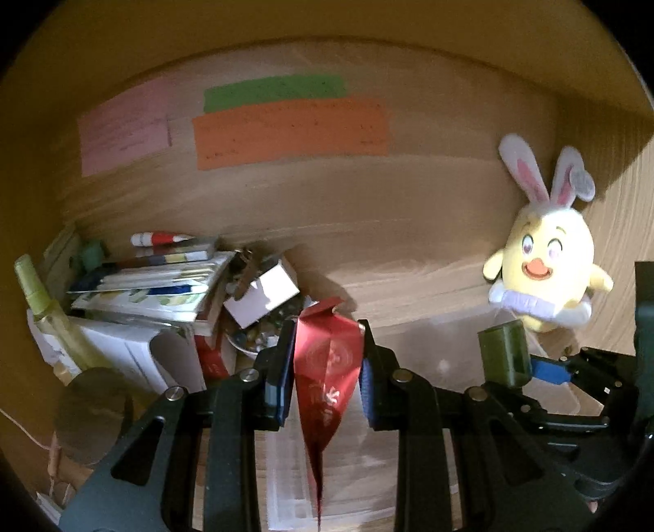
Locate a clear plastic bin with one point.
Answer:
(433, 352)

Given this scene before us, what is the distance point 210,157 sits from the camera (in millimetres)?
230

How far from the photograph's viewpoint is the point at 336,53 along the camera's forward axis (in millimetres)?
191

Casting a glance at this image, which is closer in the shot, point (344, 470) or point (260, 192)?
point (344, 470)

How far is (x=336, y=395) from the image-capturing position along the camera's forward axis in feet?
0.27

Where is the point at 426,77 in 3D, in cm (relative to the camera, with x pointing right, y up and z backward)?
(11.3, 21.2, -21.1)

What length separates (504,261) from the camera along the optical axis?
313 mm

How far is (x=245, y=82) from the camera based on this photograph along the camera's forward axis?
0.639 ft

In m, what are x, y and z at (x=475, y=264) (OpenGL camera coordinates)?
(0.241, -0.001, -0.355)

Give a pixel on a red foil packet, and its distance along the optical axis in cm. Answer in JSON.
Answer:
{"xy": [327, 368], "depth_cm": 8.5}

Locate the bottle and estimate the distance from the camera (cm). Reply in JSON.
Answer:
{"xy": [504, 357], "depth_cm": 14.2}

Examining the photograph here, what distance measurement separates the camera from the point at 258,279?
0.761 ft

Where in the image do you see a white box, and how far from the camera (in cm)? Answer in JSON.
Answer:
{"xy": [261, 293], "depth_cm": 23.5}

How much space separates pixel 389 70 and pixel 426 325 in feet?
1.05

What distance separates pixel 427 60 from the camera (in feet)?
0.65

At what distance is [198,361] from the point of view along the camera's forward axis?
0.21 metres

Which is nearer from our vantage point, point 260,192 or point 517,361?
point 517,361

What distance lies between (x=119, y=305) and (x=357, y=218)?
0.27m

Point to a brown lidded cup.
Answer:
(92, 413)

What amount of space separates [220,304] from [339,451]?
0.606 feet

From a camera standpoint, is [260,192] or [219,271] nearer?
[219,271]

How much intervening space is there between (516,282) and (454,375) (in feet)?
0.51
